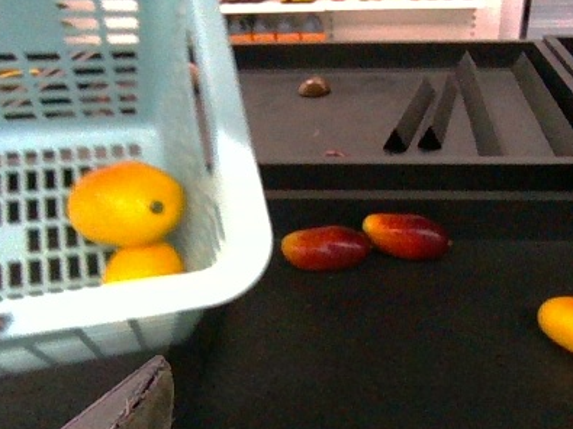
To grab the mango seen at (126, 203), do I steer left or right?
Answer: left
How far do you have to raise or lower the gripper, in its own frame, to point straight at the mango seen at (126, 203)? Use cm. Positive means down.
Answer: 10.3
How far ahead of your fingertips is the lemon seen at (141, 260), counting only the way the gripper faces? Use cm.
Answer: 28.0
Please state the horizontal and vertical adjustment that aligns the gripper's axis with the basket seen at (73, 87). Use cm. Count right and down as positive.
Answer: (-23.4, 4.2)
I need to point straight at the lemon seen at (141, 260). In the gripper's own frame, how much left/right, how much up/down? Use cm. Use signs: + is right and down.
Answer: (-16.7, 14.2)
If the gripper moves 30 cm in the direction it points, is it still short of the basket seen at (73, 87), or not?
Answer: Yes.
